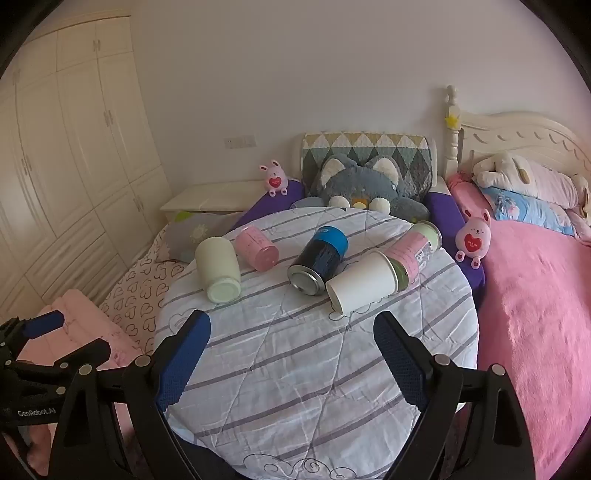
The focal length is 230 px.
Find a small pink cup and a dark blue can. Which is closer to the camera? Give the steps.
Small pink cup: pixel (253, 245), depth ≈ 40.3 cm
Dark blue can: pixel (313, 268), depth ≈ 33.0 cm
Comparison: 33.0 < 40.3
Closer to the camera: dark blue can
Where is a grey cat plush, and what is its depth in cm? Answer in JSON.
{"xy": [343, 184], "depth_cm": 96.9}
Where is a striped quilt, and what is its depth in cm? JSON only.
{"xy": [292, 392], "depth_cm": 23.8}
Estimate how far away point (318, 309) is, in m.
0.337
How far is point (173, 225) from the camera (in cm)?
131.5
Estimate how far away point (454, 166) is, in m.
0.934
